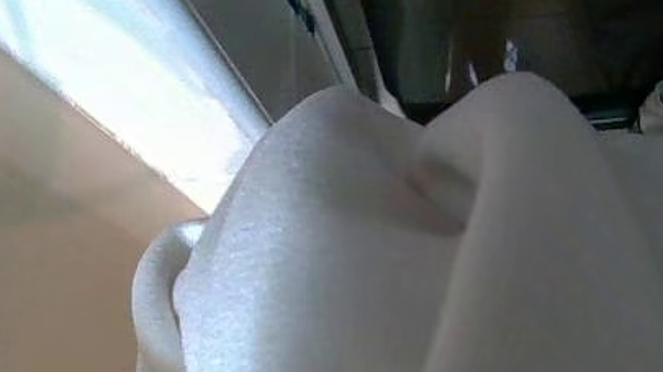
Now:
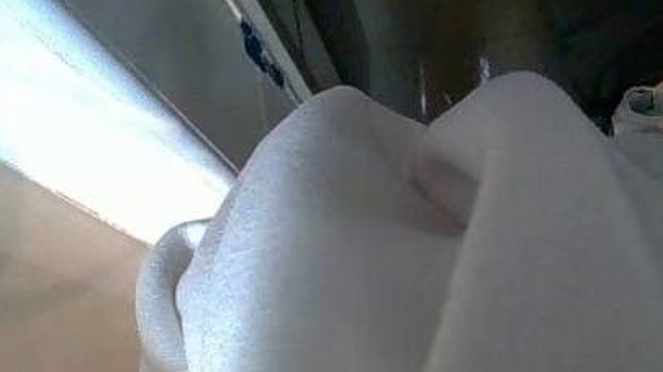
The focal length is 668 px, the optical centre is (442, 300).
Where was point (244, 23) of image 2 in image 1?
out of view
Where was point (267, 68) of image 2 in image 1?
[300, 11]
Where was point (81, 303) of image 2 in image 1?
[88, 226]
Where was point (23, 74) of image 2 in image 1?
out of view
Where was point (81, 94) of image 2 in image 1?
[114, 0]
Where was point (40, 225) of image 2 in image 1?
[55, 139]
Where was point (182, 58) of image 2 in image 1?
out of view
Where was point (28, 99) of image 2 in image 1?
out of view
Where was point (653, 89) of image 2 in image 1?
out of view
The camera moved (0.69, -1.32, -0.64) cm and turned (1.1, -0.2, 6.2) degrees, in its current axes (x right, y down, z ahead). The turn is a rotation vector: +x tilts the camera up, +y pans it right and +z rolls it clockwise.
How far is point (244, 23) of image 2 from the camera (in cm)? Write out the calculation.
Match in image 1: out of view, so can't triangulate
Estimated depth ≈ 40.1 cm
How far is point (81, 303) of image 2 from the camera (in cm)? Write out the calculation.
Match in image 1: (88, 226)
Lens distortion: small
Without the rotation = (88, 226) rotated by (-1.1, 0.2, -6.2) degrees = (86, 277)
Parallax in y = 277 − 303 = -26 px
Pixels from centre = 277 − 300 = -23 px
Depth = (focal length × move down − pixels from centre × move ahead) ÷ parallax = (668 × (-1.32) − (-23) × (-0.64)) ÷ (-26) = (-881.76 − 14.72) ÷ (-26) = -896.48 ÷ (-26) = 34.5 cm
